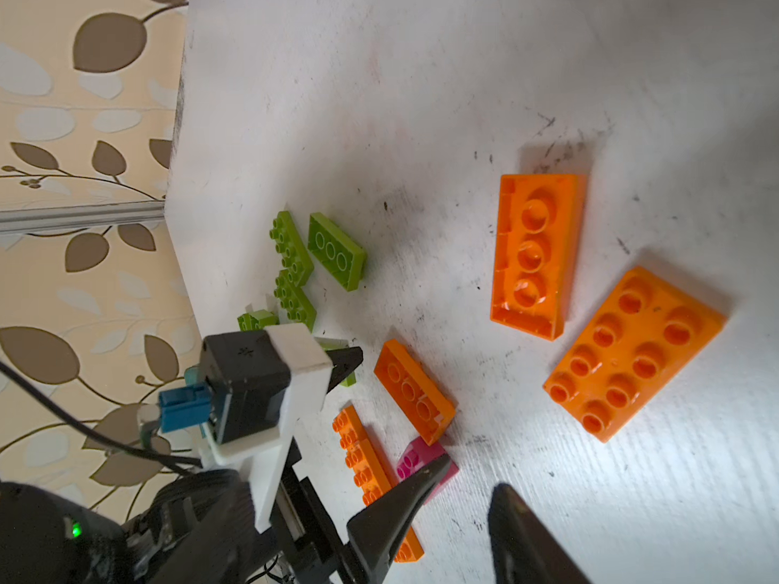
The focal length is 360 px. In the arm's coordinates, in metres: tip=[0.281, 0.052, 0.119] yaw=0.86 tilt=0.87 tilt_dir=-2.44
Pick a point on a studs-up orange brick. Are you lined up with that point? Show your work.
Studs-up orange brick: at (652, 327)
Spot straight below the gripper: (551, 374)
Offset right in the picture ≈ 0.031 m
Offset up in the picture ≈ 0.030 m
Picture right, in the arm's axes = (cos(yaw), sin(yaw)) = (cos(0.86), sin(0.86)) = (0.652, 0.758)
Picture up, in the arm's axes = (-sin(yaw), cos(yaw)) = (-0.758, 0.652)
Move = offset right × picture right + offset up × picture up = 0.031 × (0.652, 0.758) + 0.030 × (-0.758, 0.652) = (-0.003, 0.043) m
New position = tip + move = (0.281, 0.052) + (-0.003, 0.043) = (0.278, 0.095) m
Length of the move = √((-0.003)² + 0.043²) = 0.043 m
Lined up (within 0.02 m)? 0.043 ≥ 0.02, so no
